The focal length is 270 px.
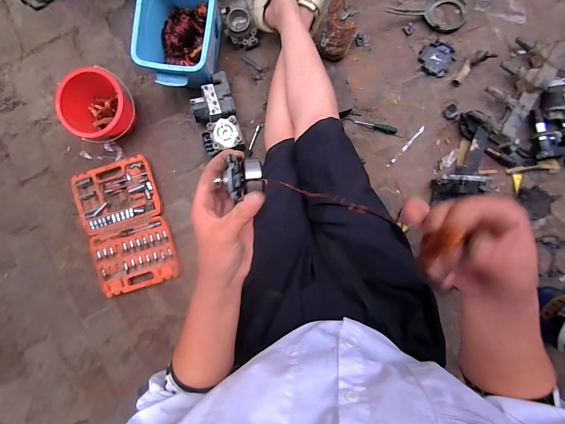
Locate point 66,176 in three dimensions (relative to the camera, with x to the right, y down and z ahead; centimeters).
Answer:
(-67.1, -10.9, 84.8)

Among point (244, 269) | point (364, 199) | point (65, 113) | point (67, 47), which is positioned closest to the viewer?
point (244, 269)

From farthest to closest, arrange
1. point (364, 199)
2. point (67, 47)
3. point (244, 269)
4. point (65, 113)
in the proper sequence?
point (67, 47) → point (65, 113) → point (364, 199) → point (244, 269)

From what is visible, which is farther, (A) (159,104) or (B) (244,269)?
(A) (159,104)

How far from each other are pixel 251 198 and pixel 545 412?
1.136 feet

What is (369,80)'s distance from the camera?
79.8 centimetres

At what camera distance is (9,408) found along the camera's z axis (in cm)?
88.0

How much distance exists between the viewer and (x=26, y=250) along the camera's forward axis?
86.7 cm

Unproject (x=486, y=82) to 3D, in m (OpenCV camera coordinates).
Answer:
(0.583, -0.370, 0.778)

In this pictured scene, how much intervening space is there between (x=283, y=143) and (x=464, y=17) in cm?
65.0

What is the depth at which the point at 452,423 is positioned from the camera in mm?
216

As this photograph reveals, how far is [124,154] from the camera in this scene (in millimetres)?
835

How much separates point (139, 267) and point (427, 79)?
1.019m

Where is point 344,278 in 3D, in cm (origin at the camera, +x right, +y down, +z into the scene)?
(10.3, 11.2, 45.5)

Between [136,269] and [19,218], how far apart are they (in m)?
0.408

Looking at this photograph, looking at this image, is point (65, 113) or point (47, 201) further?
point (47, 201)

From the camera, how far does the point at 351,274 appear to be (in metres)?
0.460

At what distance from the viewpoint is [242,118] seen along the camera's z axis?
0.824 m

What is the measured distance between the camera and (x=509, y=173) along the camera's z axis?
771mm

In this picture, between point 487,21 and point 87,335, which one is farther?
point 87,335

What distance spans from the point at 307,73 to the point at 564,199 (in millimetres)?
794

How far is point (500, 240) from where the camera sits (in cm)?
19.7

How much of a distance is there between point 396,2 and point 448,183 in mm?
531
